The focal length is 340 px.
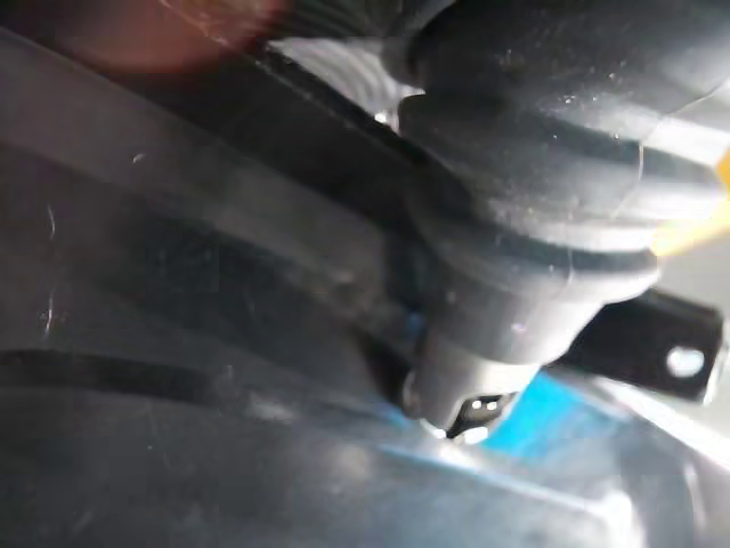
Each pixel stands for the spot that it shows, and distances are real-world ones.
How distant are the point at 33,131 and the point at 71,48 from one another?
2.1 cm

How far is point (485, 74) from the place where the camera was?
5.1cm

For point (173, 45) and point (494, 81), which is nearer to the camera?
point (494, 81)

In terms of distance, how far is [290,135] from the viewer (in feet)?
0.289

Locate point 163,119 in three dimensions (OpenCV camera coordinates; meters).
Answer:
(-0.053, -0.041, 0.087)

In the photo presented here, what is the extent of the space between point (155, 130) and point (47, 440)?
0.249ft

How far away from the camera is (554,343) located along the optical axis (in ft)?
0.209

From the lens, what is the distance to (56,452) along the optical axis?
0.249 feet

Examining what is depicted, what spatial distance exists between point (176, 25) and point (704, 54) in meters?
0.094

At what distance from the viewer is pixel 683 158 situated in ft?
0.178

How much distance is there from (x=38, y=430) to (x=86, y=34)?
8.8 centimetres

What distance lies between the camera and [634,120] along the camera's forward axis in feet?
0.161

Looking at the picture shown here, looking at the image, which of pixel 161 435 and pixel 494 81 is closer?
pixel 494 81

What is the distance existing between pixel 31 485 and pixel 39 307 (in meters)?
0.040

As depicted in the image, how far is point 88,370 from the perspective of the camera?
8.6 centimetres

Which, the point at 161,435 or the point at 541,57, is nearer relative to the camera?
the point at 541,57

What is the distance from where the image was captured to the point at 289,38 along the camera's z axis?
0.278ft

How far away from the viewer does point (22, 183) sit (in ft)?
0.262

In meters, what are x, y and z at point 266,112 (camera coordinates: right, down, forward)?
(-0.026, -0.042, 0.085)

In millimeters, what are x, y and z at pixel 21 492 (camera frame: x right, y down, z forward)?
(-73, 43, 70)

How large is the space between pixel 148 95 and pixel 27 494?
9.2 centimetres
